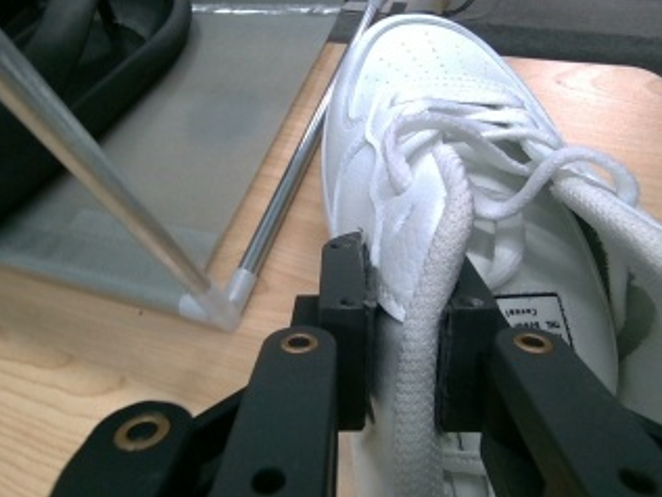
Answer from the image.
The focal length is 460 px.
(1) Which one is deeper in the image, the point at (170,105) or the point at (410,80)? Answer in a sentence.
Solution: The point at (170,105) is further.
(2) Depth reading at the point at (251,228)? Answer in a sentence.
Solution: Its depth is about 9.5 inches.
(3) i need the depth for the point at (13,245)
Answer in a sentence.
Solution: Its depth is about 10.3 inches.
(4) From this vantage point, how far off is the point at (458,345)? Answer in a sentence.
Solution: It's roughly 3.1 inches from the lens.
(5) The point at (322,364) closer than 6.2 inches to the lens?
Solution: yes
